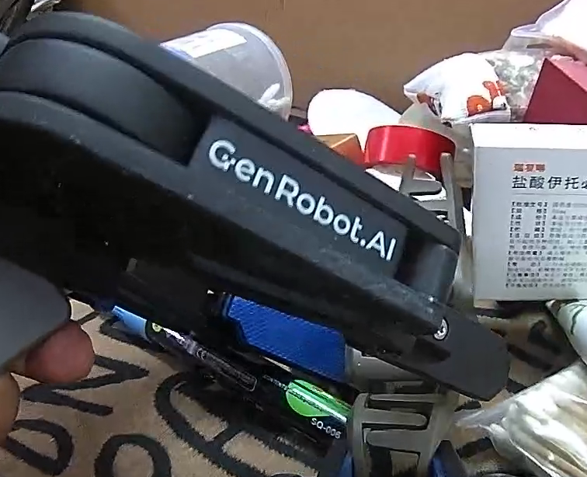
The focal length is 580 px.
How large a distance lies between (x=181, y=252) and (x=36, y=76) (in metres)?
0.04

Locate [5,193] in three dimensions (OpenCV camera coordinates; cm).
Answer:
(-5.1, -0.9, 9.4)

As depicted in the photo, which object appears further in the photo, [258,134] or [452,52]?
[452,52]

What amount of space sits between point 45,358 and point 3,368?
11 mm

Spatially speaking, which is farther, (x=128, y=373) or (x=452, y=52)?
(x=452, y=52)

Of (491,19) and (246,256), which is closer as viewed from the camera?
(246,256)

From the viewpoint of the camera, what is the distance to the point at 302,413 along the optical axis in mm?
175

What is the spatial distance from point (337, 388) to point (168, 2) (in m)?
0.51

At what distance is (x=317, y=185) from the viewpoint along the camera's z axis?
8.8 cm

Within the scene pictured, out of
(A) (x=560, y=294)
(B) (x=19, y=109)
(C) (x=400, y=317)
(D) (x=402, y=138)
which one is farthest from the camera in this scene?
(D) (x=402, y=138)

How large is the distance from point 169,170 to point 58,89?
20 mm

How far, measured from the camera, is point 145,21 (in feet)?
1.96

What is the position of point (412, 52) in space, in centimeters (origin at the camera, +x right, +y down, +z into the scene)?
(8.3, -13.8, 40.7)

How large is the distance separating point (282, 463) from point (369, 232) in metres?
0.11

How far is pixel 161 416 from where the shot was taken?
19.2 centimetres

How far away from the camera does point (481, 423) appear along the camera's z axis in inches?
6.51

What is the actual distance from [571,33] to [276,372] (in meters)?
0.21

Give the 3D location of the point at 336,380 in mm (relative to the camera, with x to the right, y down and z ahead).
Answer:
(13, 43, 175)

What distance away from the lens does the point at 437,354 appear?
0.13 m

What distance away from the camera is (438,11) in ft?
1.25

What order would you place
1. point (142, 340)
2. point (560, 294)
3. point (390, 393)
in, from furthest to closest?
point (142, 340)
point (560, 294)
point (390, 393)

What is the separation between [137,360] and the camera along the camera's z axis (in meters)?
0.22

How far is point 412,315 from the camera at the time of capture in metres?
0.09
